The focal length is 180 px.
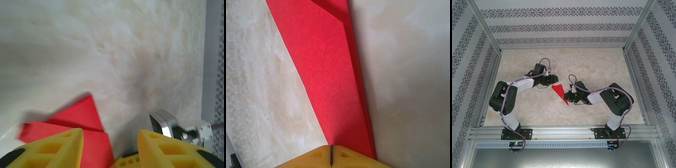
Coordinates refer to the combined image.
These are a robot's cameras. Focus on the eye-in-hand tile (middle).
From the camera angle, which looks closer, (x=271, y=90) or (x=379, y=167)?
(x=379, y=167)

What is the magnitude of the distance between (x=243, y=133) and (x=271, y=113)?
0.181m

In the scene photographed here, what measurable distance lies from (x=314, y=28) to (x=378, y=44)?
36 millimetres

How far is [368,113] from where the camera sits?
78 millimetres

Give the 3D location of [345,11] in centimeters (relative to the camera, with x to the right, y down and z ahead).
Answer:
(0.3, -3.0, 7.4)

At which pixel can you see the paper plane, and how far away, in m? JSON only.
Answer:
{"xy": [322, 57], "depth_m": 0.089}

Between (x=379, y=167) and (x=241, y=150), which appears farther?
(x=241, y=150)

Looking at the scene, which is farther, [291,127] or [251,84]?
[251,84]

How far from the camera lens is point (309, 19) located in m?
0.091

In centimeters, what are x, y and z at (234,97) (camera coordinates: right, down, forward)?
(-19.1, 2.5, 32.4)

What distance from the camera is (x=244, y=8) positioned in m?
0.193

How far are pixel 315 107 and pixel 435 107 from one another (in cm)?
6.4

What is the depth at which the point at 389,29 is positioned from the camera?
0.064 m

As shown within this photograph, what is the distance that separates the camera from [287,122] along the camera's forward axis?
0.483 feet

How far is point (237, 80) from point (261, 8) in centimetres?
17.0

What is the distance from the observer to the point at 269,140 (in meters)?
0.195

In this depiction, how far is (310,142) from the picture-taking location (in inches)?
4.80

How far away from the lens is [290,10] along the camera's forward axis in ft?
0.341
